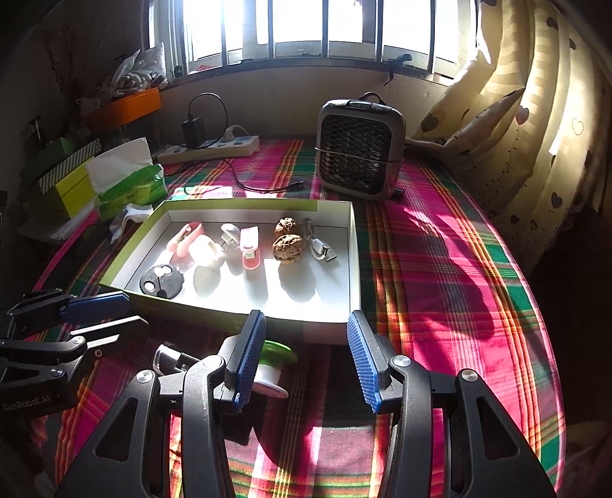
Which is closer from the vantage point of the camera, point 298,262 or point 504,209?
point 298,262

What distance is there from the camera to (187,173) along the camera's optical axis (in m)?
0.413

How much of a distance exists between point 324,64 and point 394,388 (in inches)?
25.35

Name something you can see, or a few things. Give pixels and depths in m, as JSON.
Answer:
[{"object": "green-topped spool", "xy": [274, 364], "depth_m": 0.138}]

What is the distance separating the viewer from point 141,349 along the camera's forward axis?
16.0 cm

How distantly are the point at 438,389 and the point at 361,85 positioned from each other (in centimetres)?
62.5

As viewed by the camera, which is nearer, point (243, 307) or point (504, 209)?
point (243, 307)

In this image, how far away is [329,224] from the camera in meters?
0.266

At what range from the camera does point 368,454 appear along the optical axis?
0.355 feet

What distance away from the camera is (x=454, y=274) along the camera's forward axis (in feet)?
0.709

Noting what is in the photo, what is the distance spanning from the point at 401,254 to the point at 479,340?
125 mm

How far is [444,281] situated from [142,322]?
0.847ft

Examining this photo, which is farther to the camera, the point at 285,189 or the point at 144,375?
the point at 285,189

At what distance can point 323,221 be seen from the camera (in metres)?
0.264

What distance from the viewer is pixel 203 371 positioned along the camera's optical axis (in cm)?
7.1

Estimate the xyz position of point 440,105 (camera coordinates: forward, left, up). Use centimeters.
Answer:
(38.1, -30.5, 33.8)

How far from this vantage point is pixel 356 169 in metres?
0.283

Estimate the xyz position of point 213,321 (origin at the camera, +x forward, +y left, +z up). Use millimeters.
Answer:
(163, 68, -48)
